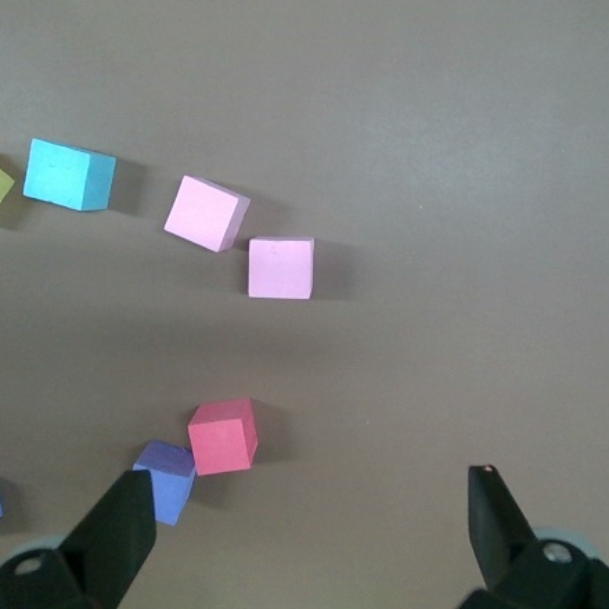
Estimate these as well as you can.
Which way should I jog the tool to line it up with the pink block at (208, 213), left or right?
Left, no doubt.

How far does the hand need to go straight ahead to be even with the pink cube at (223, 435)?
About 395mm.

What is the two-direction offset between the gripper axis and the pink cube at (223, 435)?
Go 119mm to the left and 154mm down.

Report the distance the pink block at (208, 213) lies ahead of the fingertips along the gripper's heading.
Approximately 384mm.

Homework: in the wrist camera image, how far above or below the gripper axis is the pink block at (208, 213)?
Estimate: 81mm up.

